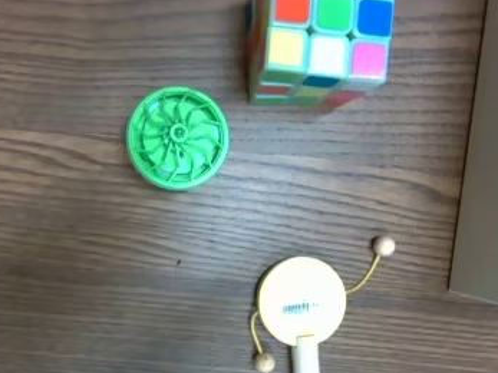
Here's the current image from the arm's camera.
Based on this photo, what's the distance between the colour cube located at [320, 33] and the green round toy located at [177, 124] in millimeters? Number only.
78
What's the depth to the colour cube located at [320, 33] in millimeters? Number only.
203
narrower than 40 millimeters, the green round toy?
No
